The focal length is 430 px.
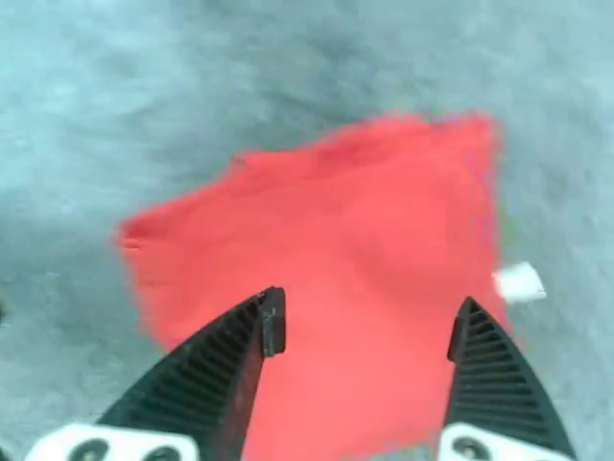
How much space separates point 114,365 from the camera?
22.1 cm

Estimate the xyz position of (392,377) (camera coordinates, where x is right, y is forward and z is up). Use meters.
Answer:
(0.041, 0.229, -0.077)

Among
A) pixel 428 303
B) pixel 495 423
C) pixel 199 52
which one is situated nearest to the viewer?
pixel 495 423

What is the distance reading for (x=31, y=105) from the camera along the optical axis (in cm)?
18.1

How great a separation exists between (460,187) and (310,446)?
16.1 centimetres

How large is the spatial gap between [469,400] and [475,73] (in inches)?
5.74

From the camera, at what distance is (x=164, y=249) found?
0.668ft

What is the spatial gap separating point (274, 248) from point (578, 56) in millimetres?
156

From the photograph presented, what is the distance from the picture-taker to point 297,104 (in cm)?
18.6

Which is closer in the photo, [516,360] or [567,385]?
[516,360]

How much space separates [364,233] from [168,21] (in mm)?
122

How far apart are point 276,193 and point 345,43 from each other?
70 millimetres

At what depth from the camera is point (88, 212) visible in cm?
19.7

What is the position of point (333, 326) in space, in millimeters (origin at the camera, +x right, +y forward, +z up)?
(9, 218, -48)

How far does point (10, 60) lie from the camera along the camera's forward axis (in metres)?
0.175

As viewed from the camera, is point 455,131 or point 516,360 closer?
point 516,360

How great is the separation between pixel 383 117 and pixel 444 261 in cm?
7.5

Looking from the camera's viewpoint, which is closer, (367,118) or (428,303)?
(367,118)

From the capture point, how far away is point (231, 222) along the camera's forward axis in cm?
20.1

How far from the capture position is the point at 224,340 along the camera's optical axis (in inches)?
4.17

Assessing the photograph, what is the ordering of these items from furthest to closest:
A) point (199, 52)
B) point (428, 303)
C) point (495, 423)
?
1. point (428, 303)
2. point (199, 52)
3. point (495, 423)

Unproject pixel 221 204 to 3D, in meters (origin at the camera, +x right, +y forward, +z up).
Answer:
(-0.043, 0.198, 0.012)

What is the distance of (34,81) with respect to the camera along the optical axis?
0.178 metres
